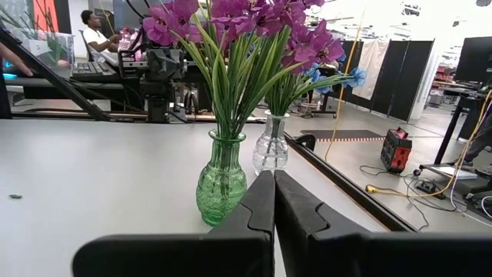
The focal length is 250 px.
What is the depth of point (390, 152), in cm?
316.0
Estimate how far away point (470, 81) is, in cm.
256.3
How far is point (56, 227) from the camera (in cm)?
31.0
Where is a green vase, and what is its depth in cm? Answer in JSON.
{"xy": [221, 188], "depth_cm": 33.6}
